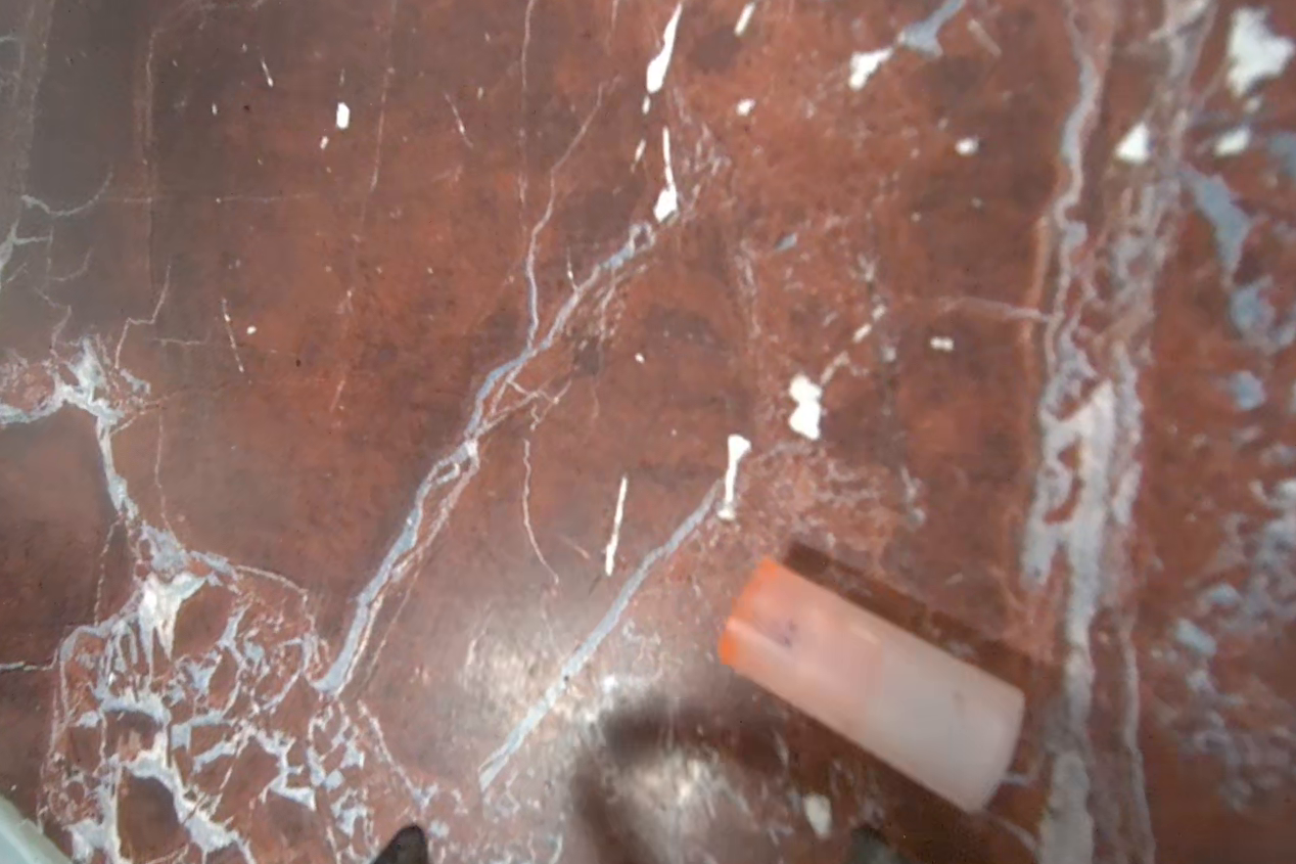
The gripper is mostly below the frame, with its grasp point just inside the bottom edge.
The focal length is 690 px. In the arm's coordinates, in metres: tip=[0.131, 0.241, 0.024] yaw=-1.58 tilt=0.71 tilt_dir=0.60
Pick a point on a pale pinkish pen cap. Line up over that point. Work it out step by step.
Pale pinkish pen cap: pixel (936, 718)
Going straight down, the gripper lands at: (666, 817)
Gap right in the image ≈ 0.041 m
Gap up in the image ≈ 0.020 m
Image right, in the arm's axes = (cos(yaw), sin(yaw)) = (cos(-1.58), sin(-1.58)) = (-0.009, -1.000)
Image up, in the arm's axes = (-sin(yaw), cos(yaw)) = (1.000, -0.009)
Move = gap right × image right + gap up × image up = 0.041 × (-0.009, -1.000) + 0.020 × (1.000, -0.009) = (0.020, -0.041) m
Goal = tip + move = (0.131, 0.241) + (0.020, -0.041) = (0.151, 0.200) m
Length of the move = √(0.020² + (-0.041)²) = 0.046 m
Already lined up (within 0.02 m)? 0.046 ≥ 0.02, so no
